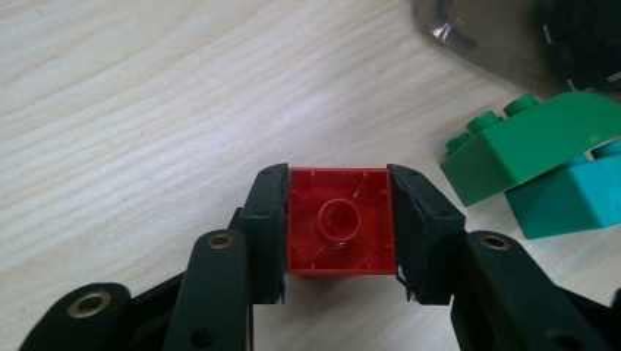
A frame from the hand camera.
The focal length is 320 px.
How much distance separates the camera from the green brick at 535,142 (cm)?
Estimated at 9.6 centimetres.
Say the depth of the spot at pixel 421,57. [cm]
It's roughly 14.2 centimetres from the lens.
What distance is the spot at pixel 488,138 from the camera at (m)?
The spot at pixel 488,138 sits about 0.097 metres away.
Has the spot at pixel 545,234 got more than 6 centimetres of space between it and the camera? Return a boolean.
True
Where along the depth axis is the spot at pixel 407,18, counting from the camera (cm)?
Close to 14.9 centimetres.
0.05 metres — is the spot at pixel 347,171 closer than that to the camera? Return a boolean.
False
